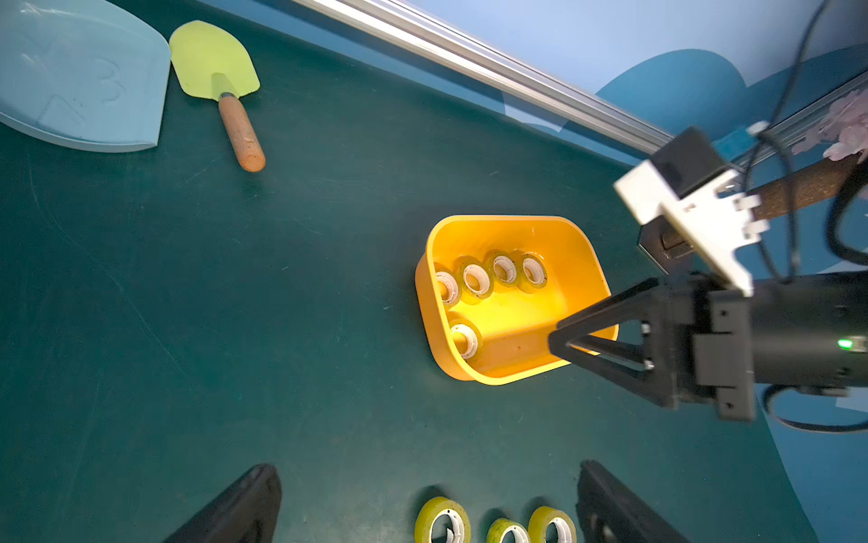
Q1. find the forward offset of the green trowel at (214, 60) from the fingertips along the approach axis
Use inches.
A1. approximately 12.4 inches

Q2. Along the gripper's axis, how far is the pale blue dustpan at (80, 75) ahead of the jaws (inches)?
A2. approximately 9.8 inches

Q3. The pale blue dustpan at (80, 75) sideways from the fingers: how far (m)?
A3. left: 0.298 meters

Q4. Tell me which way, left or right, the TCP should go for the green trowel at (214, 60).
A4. left

